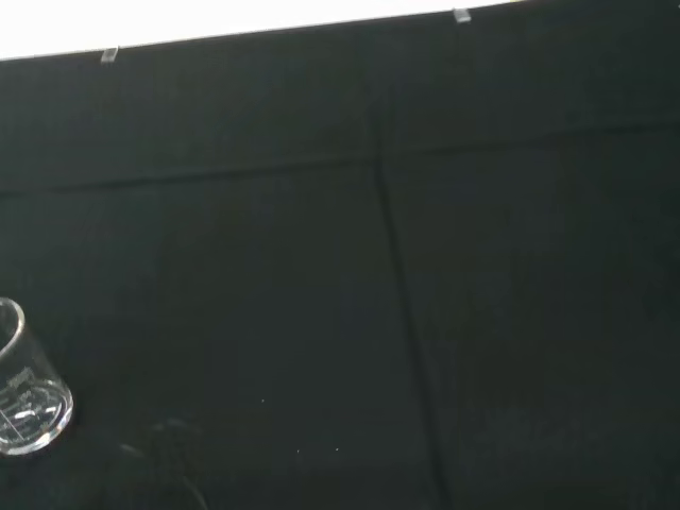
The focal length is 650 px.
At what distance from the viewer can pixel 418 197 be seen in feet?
2.066

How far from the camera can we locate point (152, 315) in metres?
0.543

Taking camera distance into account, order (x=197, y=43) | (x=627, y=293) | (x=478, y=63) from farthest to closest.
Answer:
(x=197, y=43) → (x=478, y=63) → (x=627, y=293)

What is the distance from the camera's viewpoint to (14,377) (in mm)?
421

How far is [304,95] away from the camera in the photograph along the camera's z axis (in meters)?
0.784

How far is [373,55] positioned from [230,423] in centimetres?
54.9

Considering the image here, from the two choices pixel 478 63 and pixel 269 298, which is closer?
pixel 269 298

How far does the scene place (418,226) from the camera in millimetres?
598

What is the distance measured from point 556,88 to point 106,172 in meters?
0.509

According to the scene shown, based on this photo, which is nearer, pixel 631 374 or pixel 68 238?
pixel 631 374

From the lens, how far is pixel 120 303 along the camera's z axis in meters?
0.555

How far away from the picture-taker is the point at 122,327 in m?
0.535

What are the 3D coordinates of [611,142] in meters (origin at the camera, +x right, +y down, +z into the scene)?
(0.274, -0.116, 0.669)

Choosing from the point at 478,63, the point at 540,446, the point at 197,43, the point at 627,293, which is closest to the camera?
the point at 540,446

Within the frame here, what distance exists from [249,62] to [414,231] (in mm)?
396

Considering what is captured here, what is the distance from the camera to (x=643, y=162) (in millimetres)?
642

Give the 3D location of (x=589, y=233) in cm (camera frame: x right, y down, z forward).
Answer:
(21.7, -2.1, 57.6)

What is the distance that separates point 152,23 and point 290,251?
519 millimetres

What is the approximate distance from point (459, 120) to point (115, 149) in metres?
0.384

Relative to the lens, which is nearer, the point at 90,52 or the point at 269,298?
the point at 269,298

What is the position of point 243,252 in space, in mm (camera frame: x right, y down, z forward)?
(-90, -4, 590)

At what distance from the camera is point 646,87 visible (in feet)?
2.419

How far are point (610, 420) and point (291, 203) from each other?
1.125 ft
